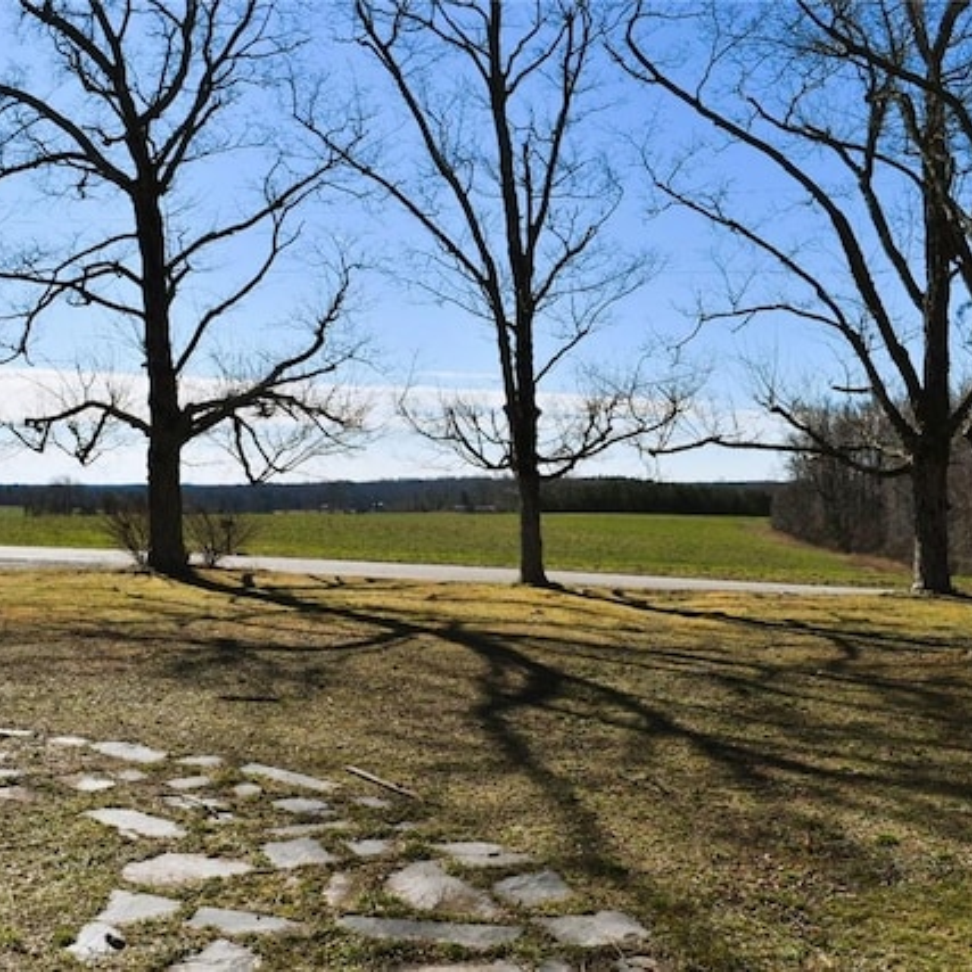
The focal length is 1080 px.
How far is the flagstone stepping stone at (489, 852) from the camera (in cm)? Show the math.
Edge pixels: (443, 854), (527, 854)
Physical span ≈ 33.0 cm
Apparent span = 527 - 443 = 84 px
Distance from the camera = focal length × physical span / apparent span = 1080 × 33.0 / 84 = 424.3 cm
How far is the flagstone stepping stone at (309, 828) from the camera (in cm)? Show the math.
Edge pixels: (267, 833), (350, 826)
Physical span ≈ 35.4 cm
Apparent span = √((350 - 267)² + (833 - 826)²) = 83 px
Distance from the camera = focal length × physical span / apparent span = 1080 × 35.4 / 83 = 460.6 cm
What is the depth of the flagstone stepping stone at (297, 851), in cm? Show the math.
Edge pixels: (265, 857), (326, 849)
Physical span ≈ 23.9 cm
Apparent span = √((326 - 265)² + (857 - 849)²) = 62 px
Distance from the camera = focal length × physical span / apparent span = 1080 × 23.9 / 62 = 416.3 cm
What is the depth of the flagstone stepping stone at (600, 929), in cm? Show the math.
Edge pixels: (548, 933), (642, 926)
Physical span ≈ 30.1 cm
Apparent span = √((642 - 548)² + (933 - 926)²) = 94 px
Distance from the camera = focal length × physical span / apparent span = 1080 × 30.1 / 94 = 345.8 cm
